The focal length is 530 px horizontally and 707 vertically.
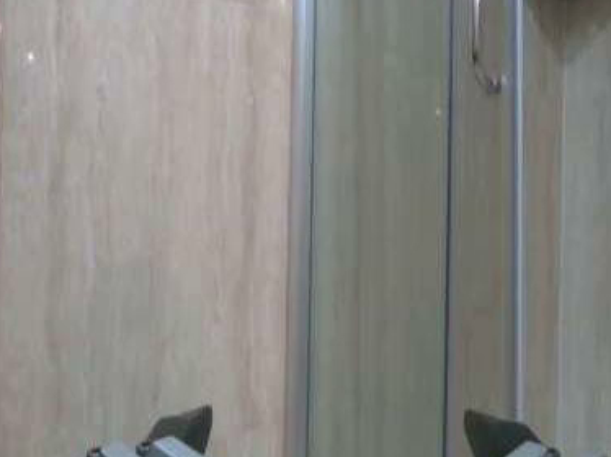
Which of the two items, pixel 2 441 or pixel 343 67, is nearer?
pixel 2 441

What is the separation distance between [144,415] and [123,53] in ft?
1.530

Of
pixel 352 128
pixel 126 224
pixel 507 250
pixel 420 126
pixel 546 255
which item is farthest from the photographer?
pixel 546 255

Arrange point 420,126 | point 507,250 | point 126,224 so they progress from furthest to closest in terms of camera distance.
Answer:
1. point 126,224
2. point 420,126
3. point 507,250

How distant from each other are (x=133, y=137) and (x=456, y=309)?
22.54 inches

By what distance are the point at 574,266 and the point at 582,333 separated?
140 millimetres

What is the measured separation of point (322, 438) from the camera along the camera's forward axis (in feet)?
3.311

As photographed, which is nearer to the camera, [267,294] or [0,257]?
[0,257]

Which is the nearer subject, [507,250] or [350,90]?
[507,250]

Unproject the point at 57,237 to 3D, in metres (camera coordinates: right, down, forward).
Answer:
(-0.396, 0.011, 0.845)

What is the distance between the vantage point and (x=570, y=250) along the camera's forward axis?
1462mm

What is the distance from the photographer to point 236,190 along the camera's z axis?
999mm

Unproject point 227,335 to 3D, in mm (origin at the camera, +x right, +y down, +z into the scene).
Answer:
(-145, 150, 983)

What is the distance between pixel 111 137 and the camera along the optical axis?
2.919ft

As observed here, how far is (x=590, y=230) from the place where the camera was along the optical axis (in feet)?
4.660

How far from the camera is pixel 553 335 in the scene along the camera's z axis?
1468mm

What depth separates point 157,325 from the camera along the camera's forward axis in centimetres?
92.0

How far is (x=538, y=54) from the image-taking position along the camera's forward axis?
1.461 meters

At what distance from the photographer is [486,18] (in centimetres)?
69.0

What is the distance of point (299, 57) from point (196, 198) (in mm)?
297

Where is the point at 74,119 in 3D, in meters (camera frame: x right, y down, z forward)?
(-0.376, -0.132, 0.862)

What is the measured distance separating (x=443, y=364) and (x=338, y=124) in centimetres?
45.9

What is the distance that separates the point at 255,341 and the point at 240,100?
0.346 meters
